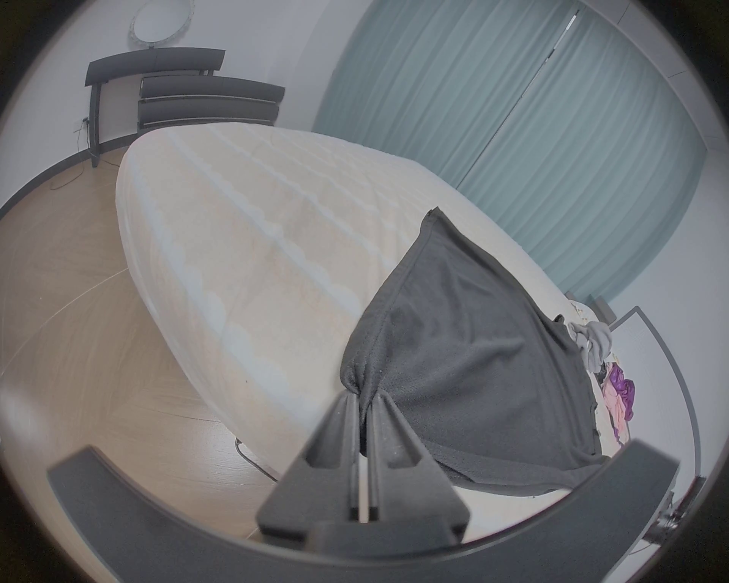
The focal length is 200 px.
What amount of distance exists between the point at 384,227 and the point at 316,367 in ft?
0.649

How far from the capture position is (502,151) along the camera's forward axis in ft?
3.491

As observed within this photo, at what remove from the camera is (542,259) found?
124.0cm

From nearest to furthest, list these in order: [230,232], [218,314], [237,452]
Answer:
[218,314] → [230,232] → [237,452]

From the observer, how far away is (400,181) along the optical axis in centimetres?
47.5

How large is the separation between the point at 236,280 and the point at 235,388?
6.8 cm

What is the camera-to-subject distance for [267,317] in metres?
0.114

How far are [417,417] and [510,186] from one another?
1725 mm

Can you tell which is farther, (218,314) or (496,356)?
(496,356)

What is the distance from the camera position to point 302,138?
1.283 ft

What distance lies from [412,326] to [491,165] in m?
1.675

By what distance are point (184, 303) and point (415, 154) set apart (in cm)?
183.0

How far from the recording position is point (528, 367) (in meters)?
0.202

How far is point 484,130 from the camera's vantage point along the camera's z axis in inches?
41.62

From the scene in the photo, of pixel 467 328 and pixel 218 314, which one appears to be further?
pixel 467 328

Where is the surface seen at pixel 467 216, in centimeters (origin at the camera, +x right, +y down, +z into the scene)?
(35.7, -26.2, 61.2)

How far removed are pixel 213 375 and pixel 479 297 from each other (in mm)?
284

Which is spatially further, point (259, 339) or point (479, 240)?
point (479, 240)

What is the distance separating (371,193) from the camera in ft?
1.019

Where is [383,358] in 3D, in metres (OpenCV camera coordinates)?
(0.012, 0.041, 0.117)

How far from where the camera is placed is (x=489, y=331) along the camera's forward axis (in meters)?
0.198

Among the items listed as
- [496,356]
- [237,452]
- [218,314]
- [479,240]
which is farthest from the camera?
[479,240]

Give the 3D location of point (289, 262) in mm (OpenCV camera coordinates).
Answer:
(-58, -22, 145)
